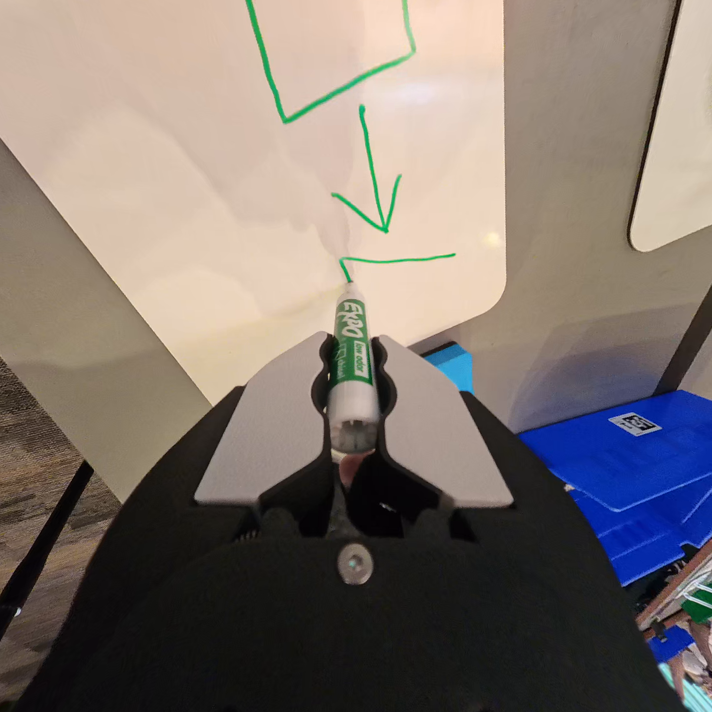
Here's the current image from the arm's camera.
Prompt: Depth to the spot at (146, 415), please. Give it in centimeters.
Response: About 18.9 cm

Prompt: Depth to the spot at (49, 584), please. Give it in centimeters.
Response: About 121.7 cm

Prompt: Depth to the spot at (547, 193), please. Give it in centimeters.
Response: About 20.3 cm

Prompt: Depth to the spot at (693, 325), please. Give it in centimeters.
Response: About 33.4 cm

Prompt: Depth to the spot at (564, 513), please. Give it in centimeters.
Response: About 6.2 cm

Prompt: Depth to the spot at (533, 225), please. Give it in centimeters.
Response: About 21.1 cm

